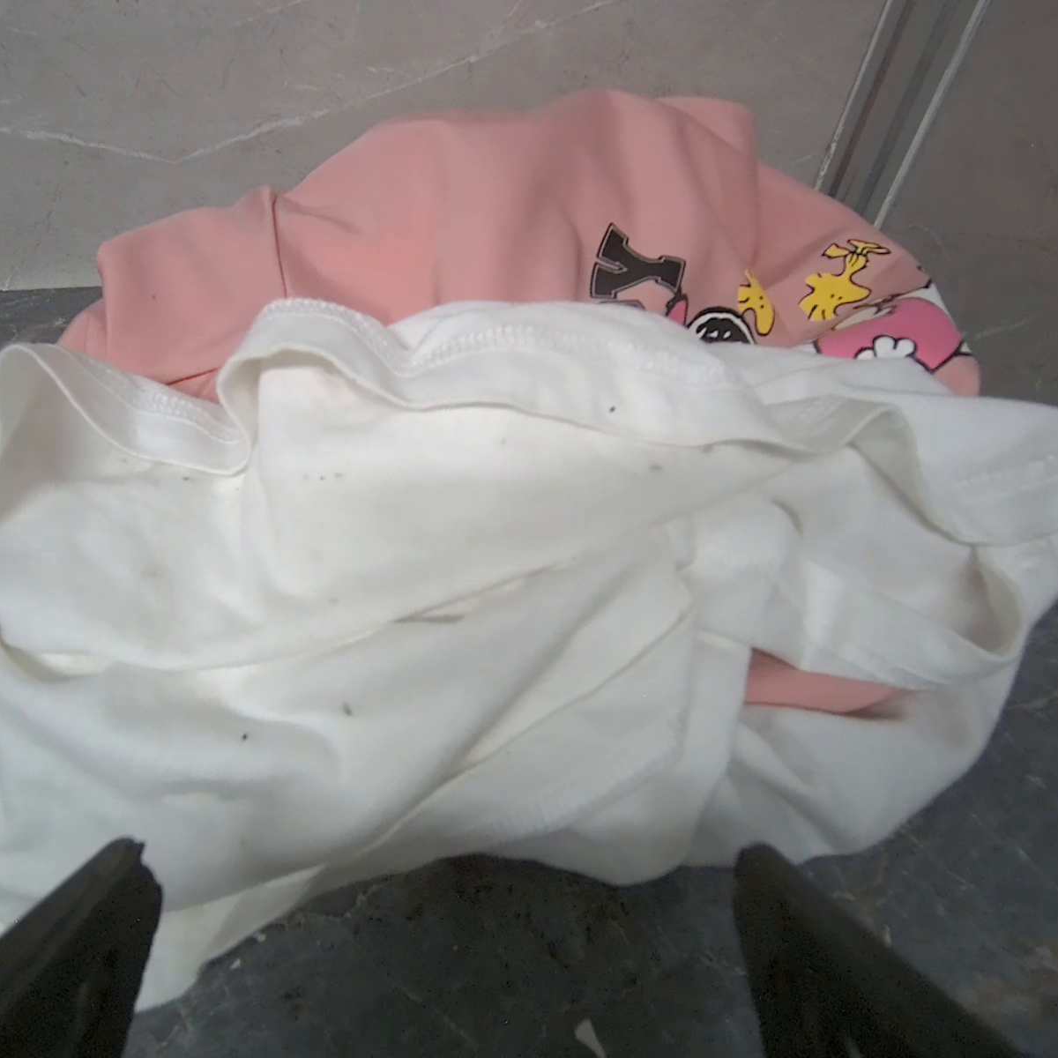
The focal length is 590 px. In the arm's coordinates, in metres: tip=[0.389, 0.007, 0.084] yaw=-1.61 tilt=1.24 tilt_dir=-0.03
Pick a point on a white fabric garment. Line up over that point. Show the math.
White fabric garment: at (340, 626)
Where the gripper would land: (442, 968)
Gap right in the picture ≈ -0.021 m
Gap up in the picture ≈ 0.046 m
Picture right, in the arm's axes = (cos(yaw), sin(yaw)) = (cos(-1.61), sin(-1.61)) = (-0.039, -0.999)
Picture up, in the arm's axes = (-sin(yaw), cos(yaw)) = (0.999, -0.039)
Move = gap right · picture right + gap up · picture up = -0.021 · (-0.039, -0.999) + 0.046 · (0.999, -0.039) = (0.047, 0.019) m
Goal = tip + move = (0.389, 0.007) + (0.047, 0.019) = (0.436, 0.026) m
Distance to move = √(0.047² + 0.019²) = 0.051 m
Lined up before moving (within 0.02 m)? 0.051 ≥ 0.02, so no
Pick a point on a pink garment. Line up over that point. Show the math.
Pink garment: at (611, 196)
Where the gripper would land: (442, 968)
Gap right in the picture ≈ 0.061 m
Gap up in the picture ≈ 0.187 m
Picture right, in the arm's axes = (cos(yaw), sin(yaw)) = (cos(-1.61), sin(-1.61)) = (-0.039, -0.999)
Picture up, in the arm's axes = (-sin(yaw), cos(yaw)) = (0.999, -0.039)
Move = gap right · picture right + gap up · picture up = 0.061 · (-0.039, -0.999) + 0.187 · (0.999, -0.039) = (0.184, -0.068) m
Goal = tip + move = (0.389, 0.007) + (0.184, -0.068) = (0.573, -0.061) m
Distance to move = √(0.184² + (-0.068)²) = 0.196 m
Lined up before moving (within 0.02 m)? 0.196 ≥ 0.02, so no
